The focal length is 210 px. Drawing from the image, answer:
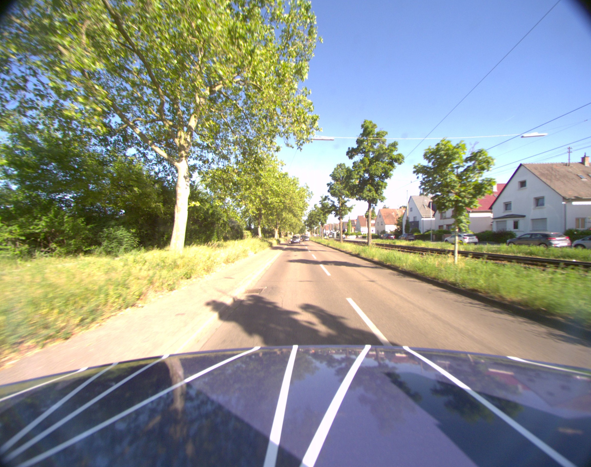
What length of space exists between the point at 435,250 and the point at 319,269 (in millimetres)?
15725

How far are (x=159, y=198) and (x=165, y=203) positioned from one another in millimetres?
714

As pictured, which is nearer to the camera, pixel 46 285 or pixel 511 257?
pixel 46 285

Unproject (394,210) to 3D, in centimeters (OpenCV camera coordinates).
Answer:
(3661, -845, 7957)

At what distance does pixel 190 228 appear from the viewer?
21952 millimetres

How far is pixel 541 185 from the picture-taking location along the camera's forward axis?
26895 millimetres

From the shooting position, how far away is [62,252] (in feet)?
30.1

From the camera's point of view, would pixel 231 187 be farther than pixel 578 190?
No

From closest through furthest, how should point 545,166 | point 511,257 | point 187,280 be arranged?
point 187,280 → point 511,257 → point 545,166

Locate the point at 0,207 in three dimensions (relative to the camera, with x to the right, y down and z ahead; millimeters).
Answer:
(-10571, -926, 7735)

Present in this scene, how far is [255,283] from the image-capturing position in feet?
25.8

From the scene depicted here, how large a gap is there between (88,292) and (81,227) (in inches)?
345

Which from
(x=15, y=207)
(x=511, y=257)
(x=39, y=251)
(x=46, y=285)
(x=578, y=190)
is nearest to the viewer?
(x=46, y=285)

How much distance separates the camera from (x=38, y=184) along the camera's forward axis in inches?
341

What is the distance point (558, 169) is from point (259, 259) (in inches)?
1619

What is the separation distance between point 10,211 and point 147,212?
5.32m

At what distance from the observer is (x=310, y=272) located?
974cm

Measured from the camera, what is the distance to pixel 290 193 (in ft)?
82.5

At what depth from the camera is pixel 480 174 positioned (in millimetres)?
6827

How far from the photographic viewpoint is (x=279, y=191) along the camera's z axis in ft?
79.8

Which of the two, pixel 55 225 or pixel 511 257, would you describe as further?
pixel 511 257

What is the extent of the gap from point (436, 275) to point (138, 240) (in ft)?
56.1

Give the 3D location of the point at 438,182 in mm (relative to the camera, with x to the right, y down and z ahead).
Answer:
(4795, -1699, 7219)
